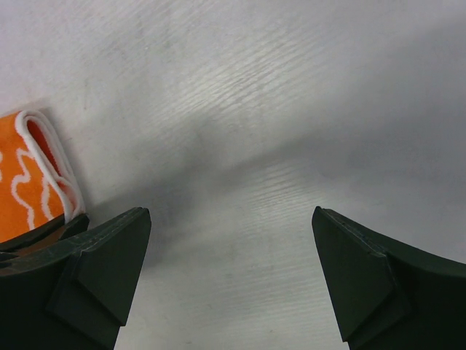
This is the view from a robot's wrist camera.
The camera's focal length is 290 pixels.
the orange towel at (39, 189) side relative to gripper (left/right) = Left
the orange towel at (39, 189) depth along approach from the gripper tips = 0.067 meters
